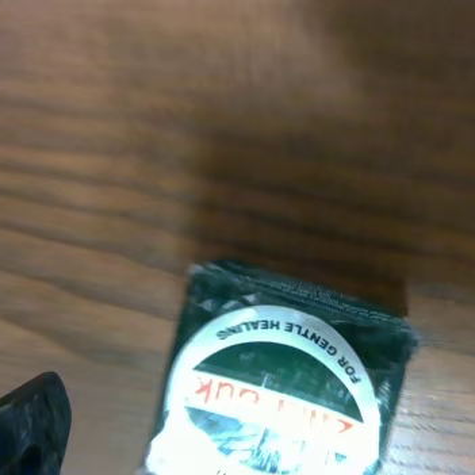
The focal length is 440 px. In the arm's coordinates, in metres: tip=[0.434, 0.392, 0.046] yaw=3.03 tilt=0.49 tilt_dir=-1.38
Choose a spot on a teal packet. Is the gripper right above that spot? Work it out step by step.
Teal packet: pixel (291, 353)
Where the gripper would land: (289, 377)
Gap right in the image ≈ 0.000 m
Gap up in the image ≈ 0.006 m
Image right, in the arm's axes = (cos(yaw), sin(yaw)) = (cos(3.03), sin(3.03)) = (-0.994, 0.111)
Image up, in the arm's axes = (-sin(yaw), cos(yaw)) = (-0.111, -0.994)
Move = gap right · image right + gap up · image up = 0.000 · (-0.994, 0.111) + 0.006 · (-0.111, -0.994) = (-0.001, -0.006) m
Goal = tip + move = (0.434, 0.392) + (-0.001, -0.006) = (0.433, 0.386) m
Distance to move = √((-0.001)² + (-0.006)²) = 0.006 m
Lined up (within 0.02 m)? 0.006 < 0.02, so yes
